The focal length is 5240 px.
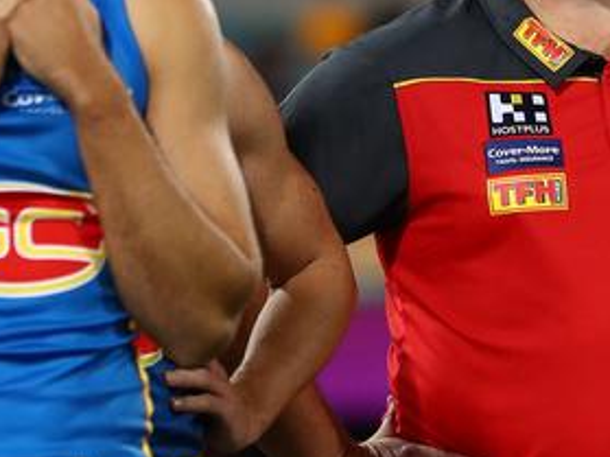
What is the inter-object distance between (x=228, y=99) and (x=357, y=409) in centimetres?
1804

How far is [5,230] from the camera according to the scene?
6.41 metres

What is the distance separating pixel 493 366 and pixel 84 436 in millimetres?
1904

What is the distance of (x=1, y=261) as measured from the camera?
639 centimetres

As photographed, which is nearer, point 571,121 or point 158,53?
point 158,53

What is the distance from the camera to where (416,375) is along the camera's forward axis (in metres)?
8.46

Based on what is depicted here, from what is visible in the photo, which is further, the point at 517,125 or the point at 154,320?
the point at 517,125

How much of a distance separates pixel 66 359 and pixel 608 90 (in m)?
2.14

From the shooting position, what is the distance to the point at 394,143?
27.6ft

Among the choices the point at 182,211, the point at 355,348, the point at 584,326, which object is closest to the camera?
the point at 182,211

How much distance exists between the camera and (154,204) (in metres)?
6.30

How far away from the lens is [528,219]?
323 inches

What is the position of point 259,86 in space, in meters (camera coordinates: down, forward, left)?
(-0.22, 8.17, 0.07)

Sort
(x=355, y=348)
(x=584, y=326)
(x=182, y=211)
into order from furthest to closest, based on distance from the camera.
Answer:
(x=355, y=348) → (x=584, y=326) → (x=182, y=211)

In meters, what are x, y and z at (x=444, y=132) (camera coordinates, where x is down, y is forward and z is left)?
(-0.15, 8.38, -0.22)

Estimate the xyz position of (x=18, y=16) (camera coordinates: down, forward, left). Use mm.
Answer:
(-259, 6411, 350)

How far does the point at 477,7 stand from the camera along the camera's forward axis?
28.5 feet

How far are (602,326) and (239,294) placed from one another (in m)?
1.67

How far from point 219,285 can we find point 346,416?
66.1ft

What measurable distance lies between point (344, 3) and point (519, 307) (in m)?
30.9

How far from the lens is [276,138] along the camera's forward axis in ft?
27.2

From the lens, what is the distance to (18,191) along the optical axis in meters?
6.43

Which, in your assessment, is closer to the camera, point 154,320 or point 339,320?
point 154,320
